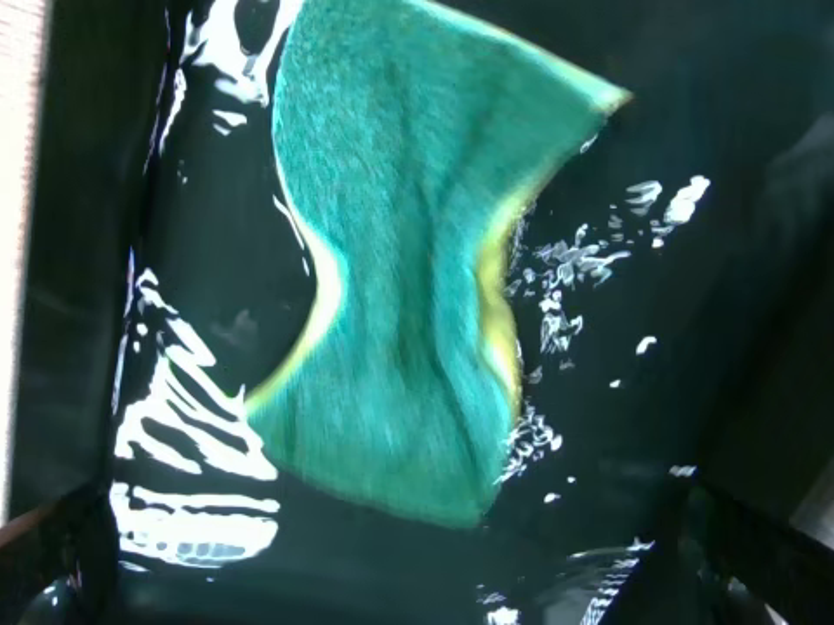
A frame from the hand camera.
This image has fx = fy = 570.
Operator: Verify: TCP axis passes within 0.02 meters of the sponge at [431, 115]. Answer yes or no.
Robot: No.
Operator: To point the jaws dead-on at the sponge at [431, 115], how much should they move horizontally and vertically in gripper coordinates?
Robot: Right: 1 centimeter and up: 6 centimeters.
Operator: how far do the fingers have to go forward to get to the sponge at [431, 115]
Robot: ~5 centimeters.
